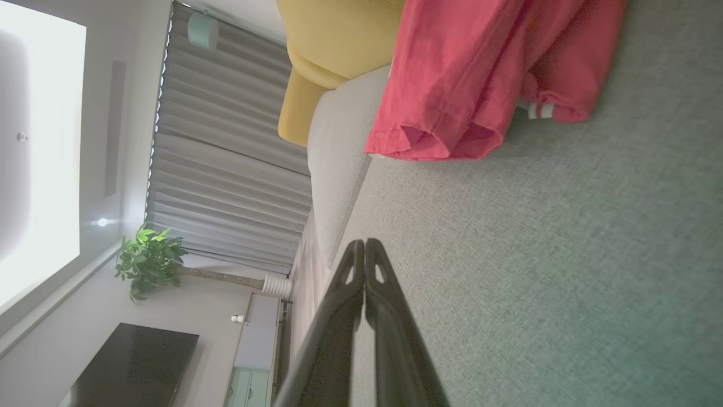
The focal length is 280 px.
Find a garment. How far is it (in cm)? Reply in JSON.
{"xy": [490, 52], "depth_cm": 12.6}
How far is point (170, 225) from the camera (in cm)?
382.7
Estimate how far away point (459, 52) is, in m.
0.134
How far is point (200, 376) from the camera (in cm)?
245.3
